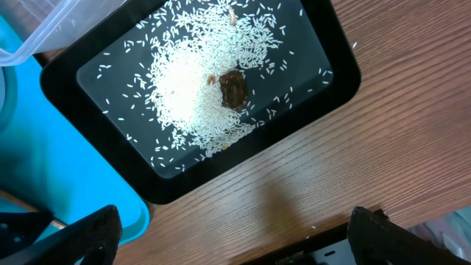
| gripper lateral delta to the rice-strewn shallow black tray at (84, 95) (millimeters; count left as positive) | 168 |
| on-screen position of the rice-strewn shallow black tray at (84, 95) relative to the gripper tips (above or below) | above |
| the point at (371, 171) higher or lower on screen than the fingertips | higher |
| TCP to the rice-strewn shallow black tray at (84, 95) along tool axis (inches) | 7.3 |
